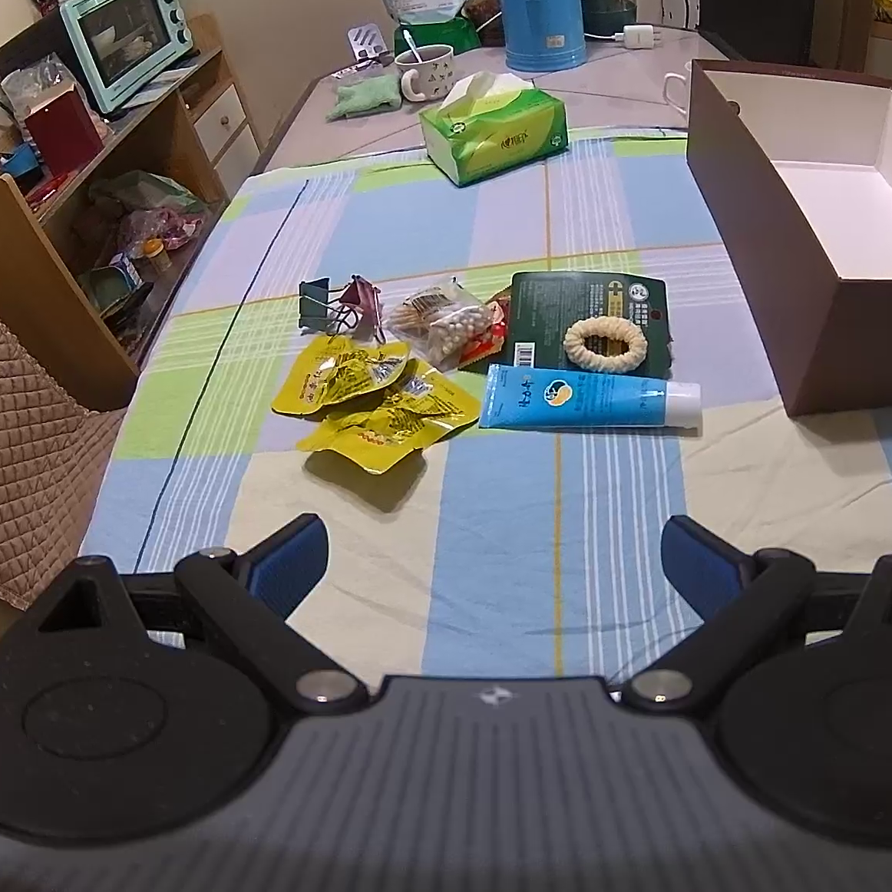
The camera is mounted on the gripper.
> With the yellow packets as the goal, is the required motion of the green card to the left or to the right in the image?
Left.
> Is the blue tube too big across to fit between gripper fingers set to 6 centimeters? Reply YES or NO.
NO.
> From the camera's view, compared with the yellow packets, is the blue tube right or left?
Right.
